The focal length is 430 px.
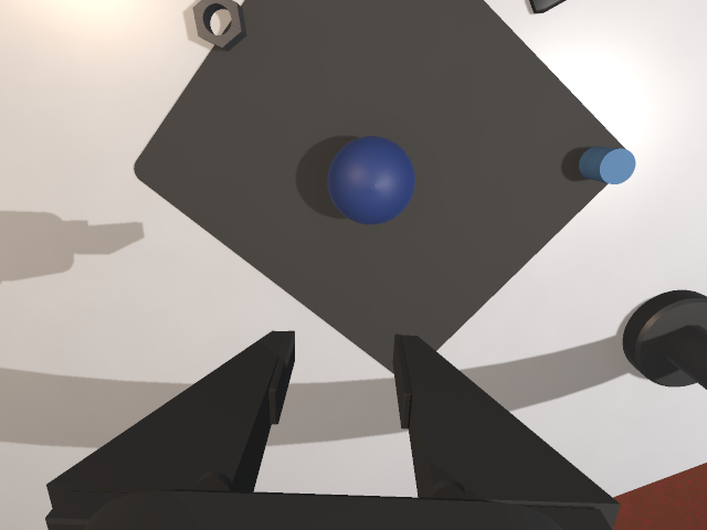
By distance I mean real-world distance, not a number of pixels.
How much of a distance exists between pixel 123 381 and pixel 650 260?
509 millimetres

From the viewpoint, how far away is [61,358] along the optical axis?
16.61 inches

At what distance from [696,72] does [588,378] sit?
0.912 ft

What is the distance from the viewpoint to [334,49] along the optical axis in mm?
334

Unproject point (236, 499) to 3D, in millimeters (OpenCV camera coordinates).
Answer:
(-15, 30, 56)

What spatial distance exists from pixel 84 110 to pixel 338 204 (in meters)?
0.224

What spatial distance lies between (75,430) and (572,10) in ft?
1.940

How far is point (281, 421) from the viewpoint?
443mm

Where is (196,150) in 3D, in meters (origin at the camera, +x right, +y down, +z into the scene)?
(-0.130, -0.094, 0.358)

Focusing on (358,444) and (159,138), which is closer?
(159,138)

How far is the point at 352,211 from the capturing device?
31.5 cm

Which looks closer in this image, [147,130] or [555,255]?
[147,130]

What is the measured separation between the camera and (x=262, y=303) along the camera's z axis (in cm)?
40.3

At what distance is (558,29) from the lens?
331 millimetres

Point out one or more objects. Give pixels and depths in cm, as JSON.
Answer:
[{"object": "ball", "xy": [371, 180], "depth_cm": 29.9}, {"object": "nut", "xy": [207, 14], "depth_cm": 31.9}, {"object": "cylinder", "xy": [607, 165], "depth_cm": 32.8}]

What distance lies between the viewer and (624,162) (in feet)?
1.074

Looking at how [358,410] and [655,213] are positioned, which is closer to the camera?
[655,213]

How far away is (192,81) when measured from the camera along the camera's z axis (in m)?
0.342
